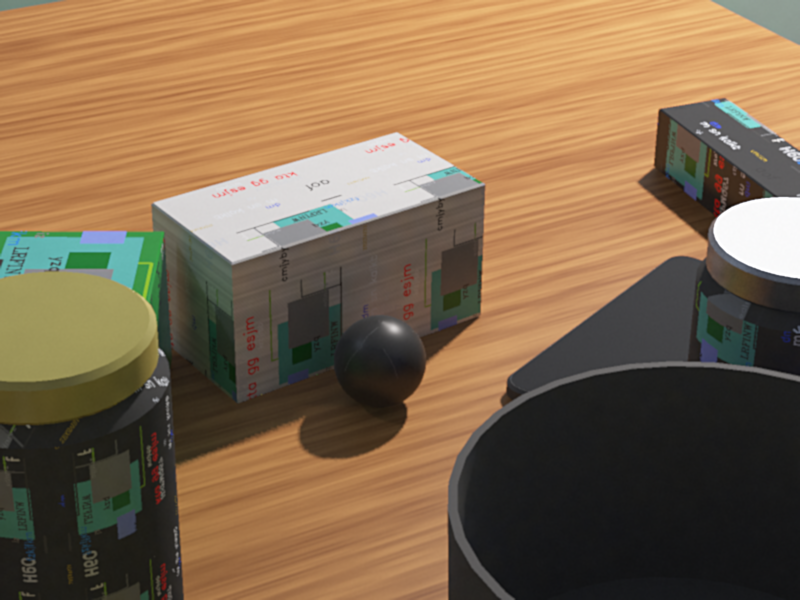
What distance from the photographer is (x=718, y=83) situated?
3.626ft

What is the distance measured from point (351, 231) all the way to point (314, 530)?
0.142 m

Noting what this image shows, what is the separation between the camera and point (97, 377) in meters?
0.531

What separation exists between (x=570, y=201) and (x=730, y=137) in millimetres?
90

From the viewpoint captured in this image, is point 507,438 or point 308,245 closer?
point 507,438

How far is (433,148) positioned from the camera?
1019 millimetres

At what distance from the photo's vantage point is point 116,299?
0.568 metres

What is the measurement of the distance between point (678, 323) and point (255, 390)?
0.651ft

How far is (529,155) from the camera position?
3.322ft

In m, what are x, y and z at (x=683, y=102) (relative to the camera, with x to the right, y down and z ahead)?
(0.168, -0.117, 1.079)

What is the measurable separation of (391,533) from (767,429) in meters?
0.155

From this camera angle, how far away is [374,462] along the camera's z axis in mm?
750

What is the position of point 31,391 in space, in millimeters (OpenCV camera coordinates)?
(-106, 26, 525)

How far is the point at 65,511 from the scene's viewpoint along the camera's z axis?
1.783 feet

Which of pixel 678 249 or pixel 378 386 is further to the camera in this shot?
pixel 678 249

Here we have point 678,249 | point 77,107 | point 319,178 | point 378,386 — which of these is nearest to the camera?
point 378,386

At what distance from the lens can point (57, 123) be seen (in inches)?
41.13
